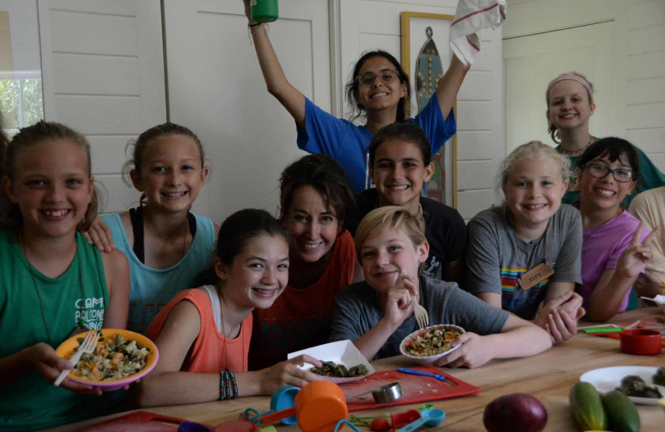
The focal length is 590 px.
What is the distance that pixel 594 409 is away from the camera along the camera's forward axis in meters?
1.09

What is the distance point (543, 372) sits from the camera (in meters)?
1.46

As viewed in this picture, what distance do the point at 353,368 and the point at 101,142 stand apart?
6.16ft

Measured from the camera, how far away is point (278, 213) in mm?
3230

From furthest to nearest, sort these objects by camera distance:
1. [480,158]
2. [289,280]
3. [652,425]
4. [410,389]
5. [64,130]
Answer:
[480,158] → [289,280] → [64,130] → [410,389] → [652,425]

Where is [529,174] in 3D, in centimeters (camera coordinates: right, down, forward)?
(69, -15, 209)

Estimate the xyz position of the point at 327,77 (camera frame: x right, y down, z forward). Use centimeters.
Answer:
(-3, -78, 335)

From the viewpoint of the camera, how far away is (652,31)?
3.93 m

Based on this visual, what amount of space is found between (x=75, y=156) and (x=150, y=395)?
2.20 feet

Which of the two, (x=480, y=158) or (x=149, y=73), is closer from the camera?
(x=149, y=73)

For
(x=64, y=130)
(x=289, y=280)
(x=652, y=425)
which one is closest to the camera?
(x=652, y=425)

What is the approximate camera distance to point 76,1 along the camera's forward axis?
2.67 metres

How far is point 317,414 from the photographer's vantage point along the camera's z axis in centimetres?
104

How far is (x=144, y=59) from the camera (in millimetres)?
2836

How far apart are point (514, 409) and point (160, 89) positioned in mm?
2383

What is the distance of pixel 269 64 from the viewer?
2479 millimetres

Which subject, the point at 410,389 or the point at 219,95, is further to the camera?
the point at 219,95

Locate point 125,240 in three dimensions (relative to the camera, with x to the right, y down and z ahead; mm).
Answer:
(-651, 77, 1859)

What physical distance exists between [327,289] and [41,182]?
929mm

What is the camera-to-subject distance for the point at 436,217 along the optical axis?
7.28 ft

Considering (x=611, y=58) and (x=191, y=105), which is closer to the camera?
(x=191, y=105)

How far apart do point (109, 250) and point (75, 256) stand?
0.30ft

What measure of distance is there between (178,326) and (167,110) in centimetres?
171
